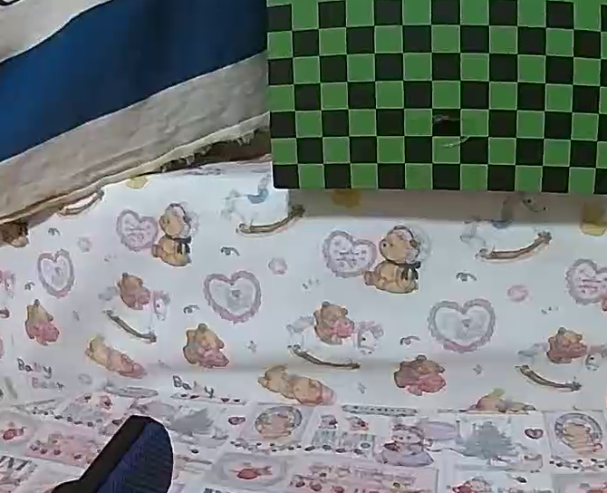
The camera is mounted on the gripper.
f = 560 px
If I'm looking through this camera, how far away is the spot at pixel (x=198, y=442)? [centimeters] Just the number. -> 30.3
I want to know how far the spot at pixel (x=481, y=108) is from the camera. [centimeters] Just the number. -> 24.2
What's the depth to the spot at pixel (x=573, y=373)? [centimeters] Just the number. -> 29.1
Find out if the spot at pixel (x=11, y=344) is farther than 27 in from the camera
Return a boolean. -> False
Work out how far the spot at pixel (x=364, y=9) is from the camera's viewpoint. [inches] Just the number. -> 9.5
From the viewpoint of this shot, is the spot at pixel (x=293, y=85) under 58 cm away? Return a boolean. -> True
